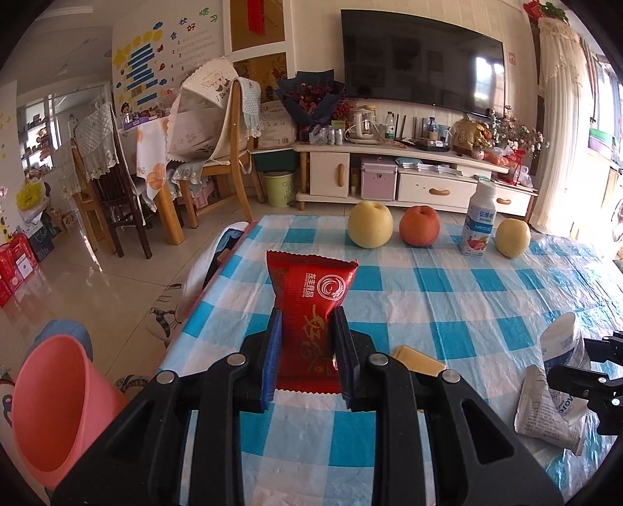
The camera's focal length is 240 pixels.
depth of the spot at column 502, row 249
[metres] 0.354
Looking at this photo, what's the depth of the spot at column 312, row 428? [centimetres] 17.1
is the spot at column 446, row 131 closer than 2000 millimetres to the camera yep
